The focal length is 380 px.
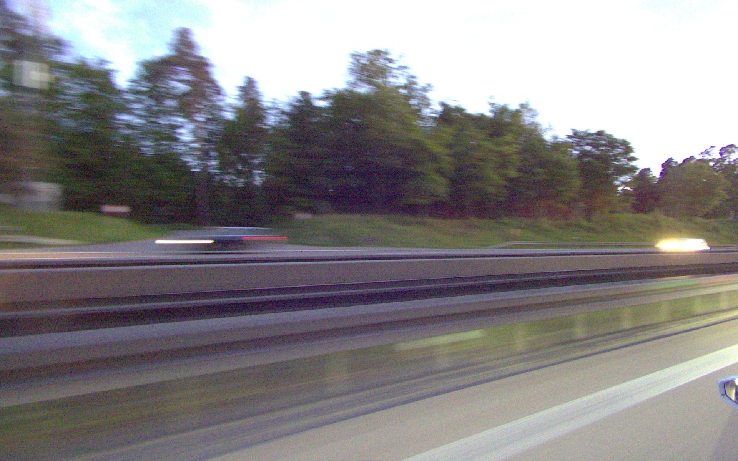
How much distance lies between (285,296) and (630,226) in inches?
2843

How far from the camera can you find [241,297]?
13.9 feet

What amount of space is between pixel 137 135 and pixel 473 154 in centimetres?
5244

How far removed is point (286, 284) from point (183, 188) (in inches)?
2501

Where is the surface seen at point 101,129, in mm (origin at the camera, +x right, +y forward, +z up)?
(-37091, 51861, 13661)

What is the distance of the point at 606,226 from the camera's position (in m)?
60.3

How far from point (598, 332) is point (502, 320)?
2.79m

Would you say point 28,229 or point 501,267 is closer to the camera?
point 501,267

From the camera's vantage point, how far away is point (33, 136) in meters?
24.2

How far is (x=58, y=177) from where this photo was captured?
42.3 m

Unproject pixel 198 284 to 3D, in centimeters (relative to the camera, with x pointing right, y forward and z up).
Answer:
(-128, 278, -36)

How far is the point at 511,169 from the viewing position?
47.4m

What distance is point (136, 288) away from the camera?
102 inches

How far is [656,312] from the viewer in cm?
721

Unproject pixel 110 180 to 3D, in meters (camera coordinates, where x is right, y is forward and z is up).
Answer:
(-34.89, 50.47, 6.75)

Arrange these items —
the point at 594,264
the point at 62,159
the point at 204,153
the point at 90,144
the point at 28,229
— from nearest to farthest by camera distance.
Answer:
the point at 594,264
the point at 28,229
the point at 62,159
the point at 90,144
the point at 204,153

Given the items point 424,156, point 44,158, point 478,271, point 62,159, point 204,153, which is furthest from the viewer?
point 204,153

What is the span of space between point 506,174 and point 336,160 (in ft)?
76.6

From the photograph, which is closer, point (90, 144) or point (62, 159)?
point (62, 159)

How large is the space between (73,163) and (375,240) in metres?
41.3

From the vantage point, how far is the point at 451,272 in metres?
4.04

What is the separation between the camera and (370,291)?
5282 millimetres

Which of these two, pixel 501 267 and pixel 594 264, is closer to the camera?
pixel 501 267
